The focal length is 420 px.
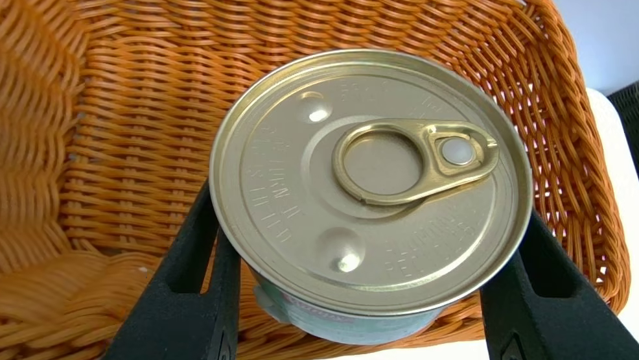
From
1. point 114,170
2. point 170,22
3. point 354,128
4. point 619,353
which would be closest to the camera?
point 619,353

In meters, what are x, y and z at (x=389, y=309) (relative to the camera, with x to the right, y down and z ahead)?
(0.013, 0.025, 0.079)

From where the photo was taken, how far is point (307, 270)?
0.083 metres

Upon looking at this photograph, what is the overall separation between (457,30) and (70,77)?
0.217 m

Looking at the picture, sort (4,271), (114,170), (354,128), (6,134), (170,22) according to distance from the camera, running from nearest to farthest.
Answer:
(354,128) < (4,271) < (6,134) < (114,170) < (170,22)

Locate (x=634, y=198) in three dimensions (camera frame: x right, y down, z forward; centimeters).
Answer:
(26.2, 1.5, 35.0)

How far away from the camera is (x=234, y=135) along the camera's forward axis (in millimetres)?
99

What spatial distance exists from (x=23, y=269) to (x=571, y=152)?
251mm

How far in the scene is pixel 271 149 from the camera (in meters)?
0.097

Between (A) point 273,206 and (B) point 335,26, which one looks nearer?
(A) point 273,206

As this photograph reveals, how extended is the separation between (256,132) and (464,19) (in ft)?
0.649

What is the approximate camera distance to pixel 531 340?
79 millimetres

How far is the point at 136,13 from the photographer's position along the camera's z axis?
0.223m

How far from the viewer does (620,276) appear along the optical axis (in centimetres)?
19.0

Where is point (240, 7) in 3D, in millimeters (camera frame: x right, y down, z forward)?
(-43, -93, 226)

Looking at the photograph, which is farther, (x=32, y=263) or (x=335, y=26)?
(x=335, y=26)

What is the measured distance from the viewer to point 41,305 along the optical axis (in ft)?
0.403

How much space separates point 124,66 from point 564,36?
0.798 feet

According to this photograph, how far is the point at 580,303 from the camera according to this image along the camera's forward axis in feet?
0.267

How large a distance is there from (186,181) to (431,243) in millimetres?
161

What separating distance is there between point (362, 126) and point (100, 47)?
7.35 inches

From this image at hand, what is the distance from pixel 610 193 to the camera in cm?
20.5

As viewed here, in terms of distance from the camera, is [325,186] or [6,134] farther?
[6,134]
